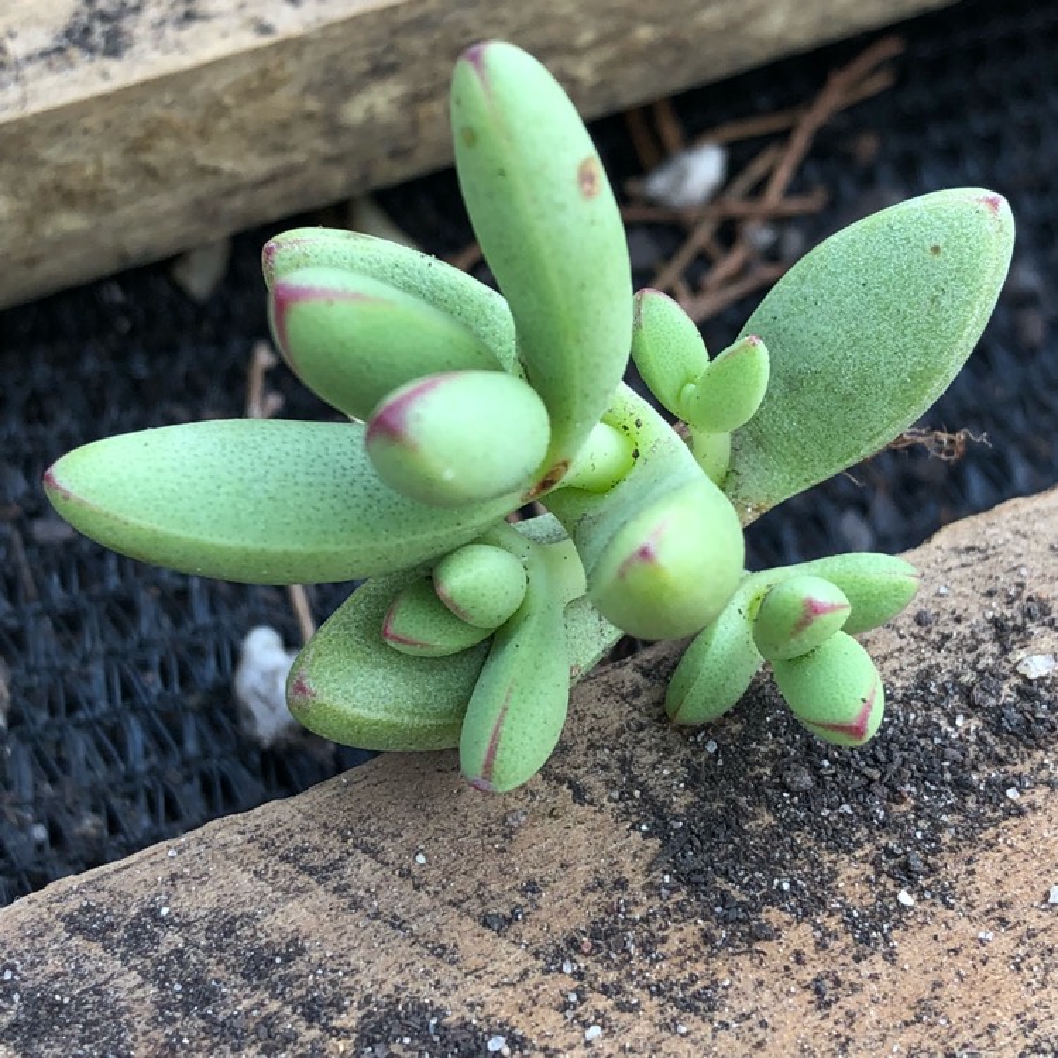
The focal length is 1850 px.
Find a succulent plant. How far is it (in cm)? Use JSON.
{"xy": [552, 445], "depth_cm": 11.4}
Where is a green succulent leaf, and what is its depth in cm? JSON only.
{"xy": [256, 504], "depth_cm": 11.4}
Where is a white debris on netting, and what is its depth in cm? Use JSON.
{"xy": [264, 687], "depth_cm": 15.9}
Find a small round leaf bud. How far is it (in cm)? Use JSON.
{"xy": [670, 564], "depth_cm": 10.3}
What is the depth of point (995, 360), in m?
0.187
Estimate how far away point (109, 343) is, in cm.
18.3
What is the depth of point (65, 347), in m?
0.182
